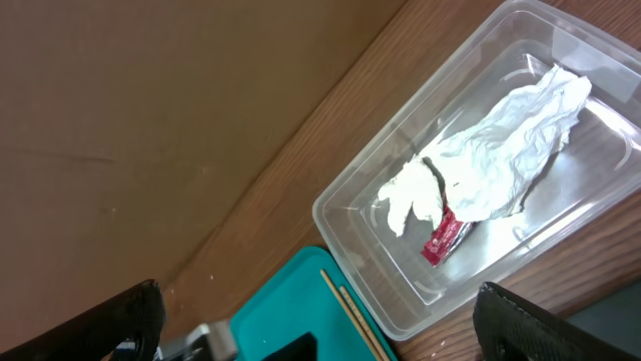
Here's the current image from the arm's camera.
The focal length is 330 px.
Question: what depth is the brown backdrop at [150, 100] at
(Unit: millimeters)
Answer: roughly 401 mm

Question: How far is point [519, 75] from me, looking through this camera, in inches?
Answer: roughly 14.8 in

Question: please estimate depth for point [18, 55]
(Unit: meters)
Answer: roughly 0.297 m

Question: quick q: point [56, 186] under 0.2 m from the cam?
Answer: nope

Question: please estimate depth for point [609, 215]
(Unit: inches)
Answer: roughly 12.5 in

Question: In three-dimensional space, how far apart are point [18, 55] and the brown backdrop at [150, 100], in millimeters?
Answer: roughly 126 mm

